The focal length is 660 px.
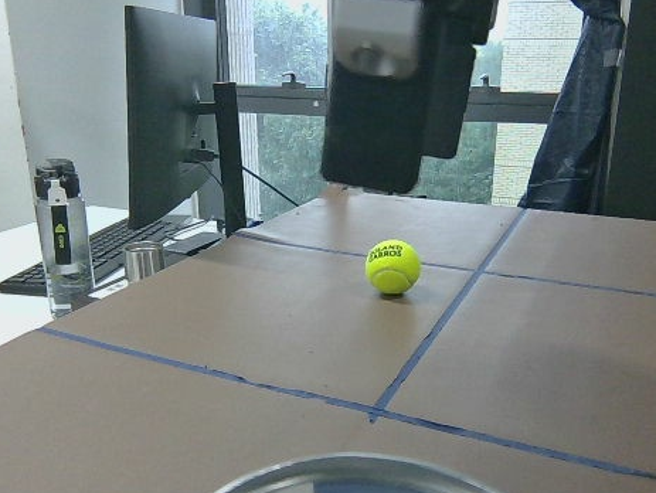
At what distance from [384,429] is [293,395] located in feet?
0.310

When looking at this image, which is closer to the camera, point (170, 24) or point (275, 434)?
point (275, 434)

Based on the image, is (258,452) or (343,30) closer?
(343,30)

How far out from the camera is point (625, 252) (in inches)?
38.81

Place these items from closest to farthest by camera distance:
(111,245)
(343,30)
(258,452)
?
(343,30) → (258,452) → (111,245)

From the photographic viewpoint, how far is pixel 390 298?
0.810 metres

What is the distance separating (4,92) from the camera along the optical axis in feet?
7.320

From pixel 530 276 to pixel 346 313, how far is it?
0.931 ft

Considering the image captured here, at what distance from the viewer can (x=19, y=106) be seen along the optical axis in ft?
7.309

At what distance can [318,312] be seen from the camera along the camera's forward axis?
2.530 feet

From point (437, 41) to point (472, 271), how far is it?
2.477 feet

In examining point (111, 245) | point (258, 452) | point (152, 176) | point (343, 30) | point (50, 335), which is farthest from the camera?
point (111, 245)

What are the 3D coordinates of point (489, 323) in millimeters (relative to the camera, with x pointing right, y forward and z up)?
(181, 737, -87)

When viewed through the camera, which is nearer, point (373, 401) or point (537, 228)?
point (373, 401)

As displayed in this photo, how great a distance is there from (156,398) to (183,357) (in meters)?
0.081

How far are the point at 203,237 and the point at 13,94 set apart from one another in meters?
1.262

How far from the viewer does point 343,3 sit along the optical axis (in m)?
0.179

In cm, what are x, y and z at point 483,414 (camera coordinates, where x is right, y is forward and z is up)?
(13.2, 55.4, -14.2)

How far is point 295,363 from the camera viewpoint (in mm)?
644

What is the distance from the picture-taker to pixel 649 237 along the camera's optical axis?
1070 mm

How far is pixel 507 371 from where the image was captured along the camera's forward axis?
2.054 ft

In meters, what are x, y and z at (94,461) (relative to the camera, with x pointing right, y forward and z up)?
(-0.176, 0.491, -0.162)

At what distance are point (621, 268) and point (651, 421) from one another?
0.421 meters
